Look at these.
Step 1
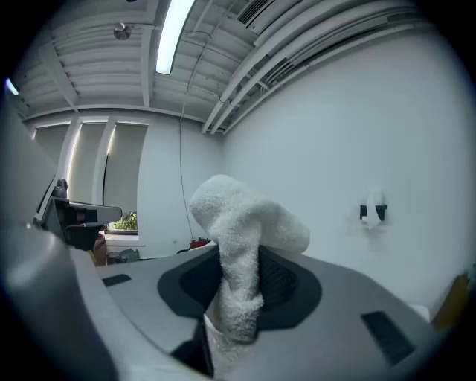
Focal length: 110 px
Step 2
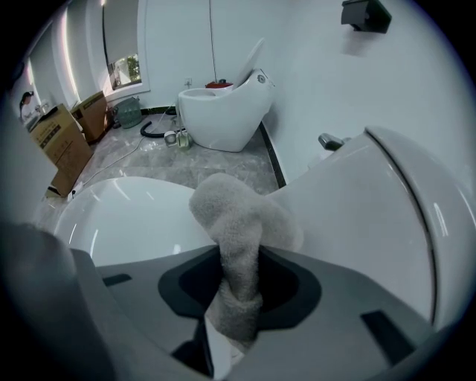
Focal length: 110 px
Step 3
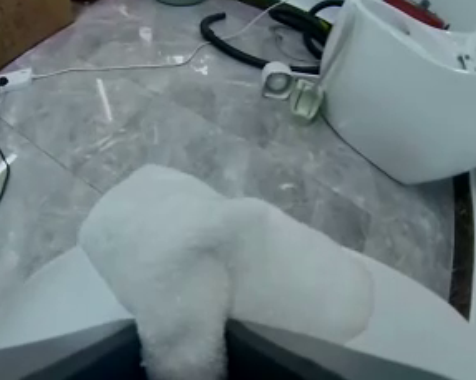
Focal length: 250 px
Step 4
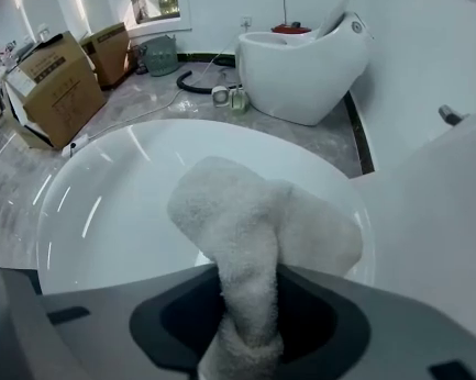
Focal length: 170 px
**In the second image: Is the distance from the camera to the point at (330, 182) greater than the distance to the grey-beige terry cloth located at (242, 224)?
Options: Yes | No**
Yes

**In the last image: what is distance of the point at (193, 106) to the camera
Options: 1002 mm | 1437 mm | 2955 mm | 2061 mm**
1002 mm

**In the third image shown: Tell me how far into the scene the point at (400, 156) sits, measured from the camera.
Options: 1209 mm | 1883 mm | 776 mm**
776 mm

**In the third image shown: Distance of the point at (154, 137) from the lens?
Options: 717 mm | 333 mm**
717 mm

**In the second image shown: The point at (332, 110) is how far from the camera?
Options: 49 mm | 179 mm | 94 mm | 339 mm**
339 mm

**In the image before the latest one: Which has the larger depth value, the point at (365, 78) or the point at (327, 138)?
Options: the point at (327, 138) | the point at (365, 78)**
the point at (327, 138)

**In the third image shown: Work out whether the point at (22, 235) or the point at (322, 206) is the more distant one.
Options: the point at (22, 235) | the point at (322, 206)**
the point at (322, 206)

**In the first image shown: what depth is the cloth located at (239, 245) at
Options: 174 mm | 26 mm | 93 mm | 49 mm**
93 mm

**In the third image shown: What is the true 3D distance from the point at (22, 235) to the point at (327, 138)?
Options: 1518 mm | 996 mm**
996 mm

